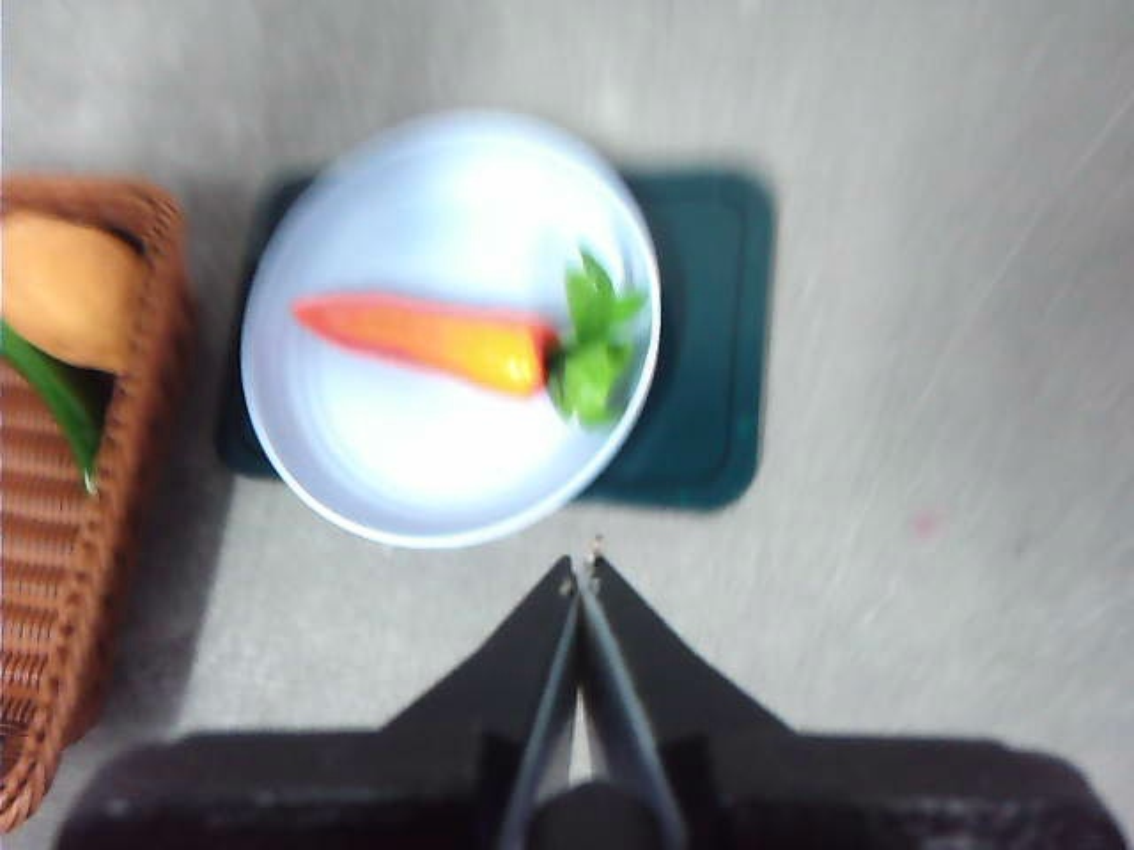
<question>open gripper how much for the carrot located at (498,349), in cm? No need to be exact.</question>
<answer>3 cm wide.</answer>
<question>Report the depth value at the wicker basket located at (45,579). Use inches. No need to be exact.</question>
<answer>16 in or so.</answer>
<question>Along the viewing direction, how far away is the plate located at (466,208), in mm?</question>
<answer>It's roughly 389 mm from the lens.</answer>
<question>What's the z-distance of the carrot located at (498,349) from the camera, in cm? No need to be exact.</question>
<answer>Its depth is about 33 cm.</answer>
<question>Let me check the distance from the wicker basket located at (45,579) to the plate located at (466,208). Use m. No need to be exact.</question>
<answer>The distance is about 0.28 m.</answer>
